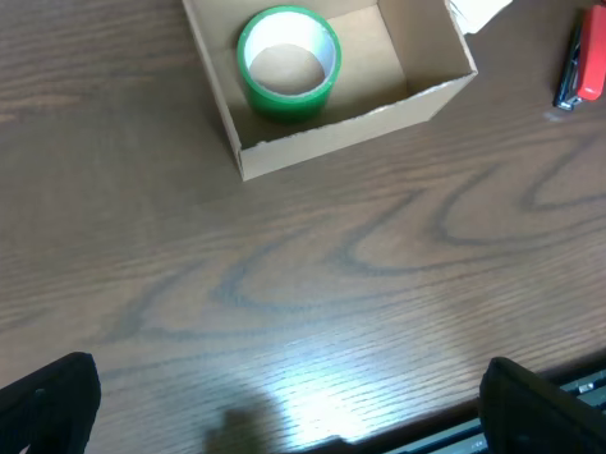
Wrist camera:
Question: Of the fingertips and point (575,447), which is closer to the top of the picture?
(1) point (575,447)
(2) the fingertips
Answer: (2) the fingertips

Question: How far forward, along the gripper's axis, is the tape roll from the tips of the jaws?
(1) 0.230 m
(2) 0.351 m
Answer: (2) 0.351 m

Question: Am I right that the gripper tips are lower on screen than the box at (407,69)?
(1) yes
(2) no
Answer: (1) yes

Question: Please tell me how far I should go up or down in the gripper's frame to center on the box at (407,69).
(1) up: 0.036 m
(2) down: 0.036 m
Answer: (1) up: 0.036 m

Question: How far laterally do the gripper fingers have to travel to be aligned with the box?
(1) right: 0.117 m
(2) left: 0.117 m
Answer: (1) right: 0.117 m

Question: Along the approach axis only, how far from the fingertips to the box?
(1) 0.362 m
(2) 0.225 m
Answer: (1) 0.362 m

